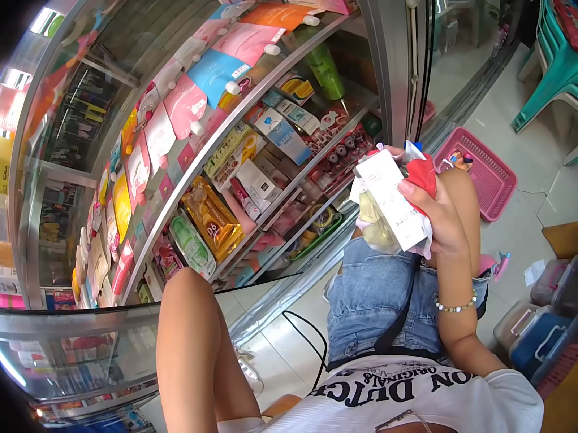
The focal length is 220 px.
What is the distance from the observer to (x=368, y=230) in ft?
0.807

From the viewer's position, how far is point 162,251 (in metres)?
0.499

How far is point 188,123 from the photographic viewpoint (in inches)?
8.95

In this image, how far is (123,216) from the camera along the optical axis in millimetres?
283

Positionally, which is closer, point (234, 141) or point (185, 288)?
point (185, 288)

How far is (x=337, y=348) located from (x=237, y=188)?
37.8 cm

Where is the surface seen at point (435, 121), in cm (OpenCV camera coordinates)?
(54.7, -37.1, 65.5)

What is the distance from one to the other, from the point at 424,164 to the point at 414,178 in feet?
0.055

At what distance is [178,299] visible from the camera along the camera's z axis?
0.187 m

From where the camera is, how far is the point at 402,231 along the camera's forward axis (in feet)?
0.686

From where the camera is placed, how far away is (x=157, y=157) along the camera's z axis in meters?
0.251

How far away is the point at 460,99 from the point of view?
23.78 inches

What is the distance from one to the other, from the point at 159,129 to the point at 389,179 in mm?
306

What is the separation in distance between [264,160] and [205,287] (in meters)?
0.326

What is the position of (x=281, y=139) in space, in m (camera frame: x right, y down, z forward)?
(-0.012, -0.111, 0.310)

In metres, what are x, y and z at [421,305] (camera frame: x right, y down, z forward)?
(0.243, 0.168, 0.335)

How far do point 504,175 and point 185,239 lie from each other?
102.4cm

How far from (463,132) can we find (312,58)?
64.8cm

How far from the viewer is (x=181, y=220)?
484 mm
